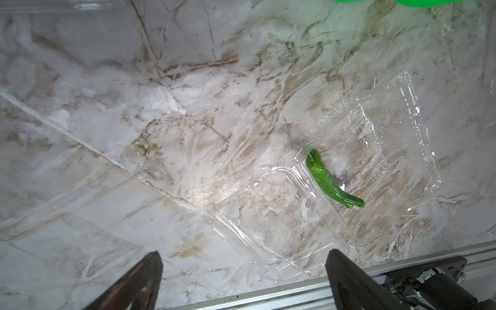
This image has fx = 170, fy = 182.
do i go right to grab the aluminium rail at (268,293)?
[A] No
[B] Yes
[B]
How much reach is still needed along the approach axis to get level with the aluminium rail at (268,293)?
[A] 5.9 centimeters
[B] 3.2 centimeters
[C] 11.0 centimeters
[C]
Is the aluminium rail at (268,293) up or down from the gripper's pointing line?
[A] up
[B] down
[B]
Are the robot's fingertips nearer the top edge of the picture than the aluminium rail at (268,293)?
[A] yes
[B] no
[A]
